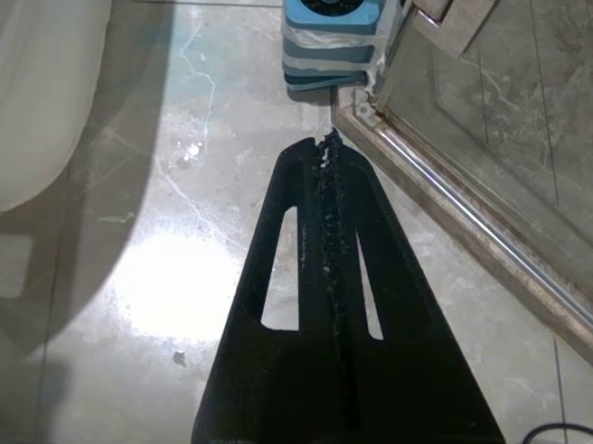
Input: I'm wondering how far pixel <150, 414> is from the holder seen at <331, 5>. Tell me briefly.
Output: Just about 477 millimetres.
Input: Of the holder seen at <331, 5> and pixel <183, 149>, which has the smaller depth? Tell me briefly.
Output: The holder seen at <331, 5>, by the look of it.
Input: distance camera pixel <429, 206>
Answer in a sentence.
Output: That's 701 millimetres.
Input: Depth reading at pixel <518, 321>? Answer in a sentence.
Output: The depth is 681 millimetres.
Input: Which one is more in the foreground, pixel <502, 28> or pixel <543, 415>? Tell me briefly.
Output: Looks like pixel <502, 28>.
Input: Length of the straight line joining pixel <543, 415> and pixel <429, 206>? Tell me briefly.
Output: About 255 millimetres.
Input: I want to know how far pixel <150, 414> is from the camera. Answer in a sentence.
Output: Its depth is about 630 millimetres.
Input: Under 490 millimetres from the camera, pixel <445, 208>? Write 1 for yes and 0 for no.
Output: 0
